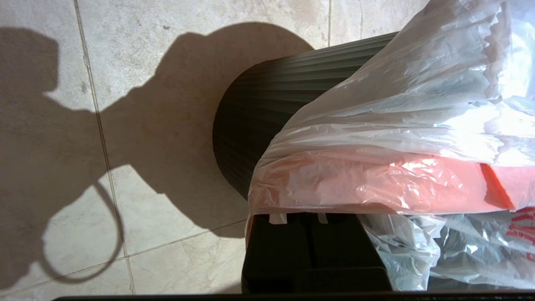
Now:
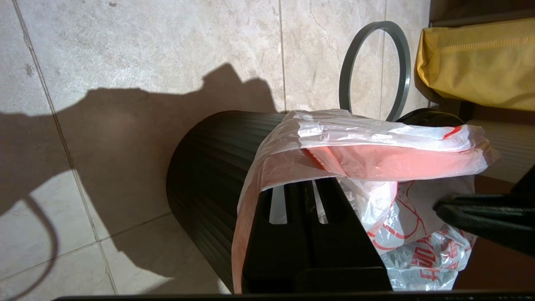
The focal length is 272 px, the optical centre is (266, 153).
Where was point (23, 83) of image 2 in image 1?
[77, 100]
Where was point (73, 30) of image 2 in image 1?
[127, 51]
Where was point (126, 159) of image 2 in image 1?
[162, 177]
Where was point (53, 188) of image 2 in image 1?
[91, 200]
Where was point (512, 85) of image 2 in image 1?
out of view
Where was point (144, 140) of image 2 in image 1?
[181, 160]
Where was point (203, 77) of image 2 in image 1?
hidden
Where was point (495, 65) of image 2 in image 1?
out of view
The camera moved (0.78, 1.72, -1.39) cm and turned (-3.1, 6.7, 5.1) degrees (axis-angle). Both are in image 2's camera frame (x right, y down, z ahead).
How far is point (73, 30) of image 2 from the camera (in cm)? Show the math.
Match in image 1: (127, 51)
Lens distortion: small
Without the rotation = (127, 51) rotated by (3.1, -6.7, -5.1) degrees = (70, 41)
Parallax in y = 41 - 30 = 11 px
Pixels from centre = 41 - 153 = -112 px
Depth = (focal length * move down - pixels from centre * move ahead) / parallax = (272 * 1.72 - (-112) * (-1.39)) / 11 = (467.84 - 155.68) / 11 = 312.16 / 11 = 28.4 cm
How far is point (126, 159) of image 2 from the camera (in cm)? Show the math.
Match in image 1: (162, 177)
Lens distortion: small
Without the rotation = (162, 177) rotated by (3.1, -6.7, -5.1) degrees = (126, 174)
Parallax in y = 174 - 159 = 15 px
Pixels from centre = 174 - 153 = 21 px
Depth = (focal length * move down - pixels from centre * move ahead) / parallax = (272 * 1.72 - 21 * (-1.39)) / 15 = (467.84 - (-29.19)) / 15 = 497.03 / 15 = 33.1 cm
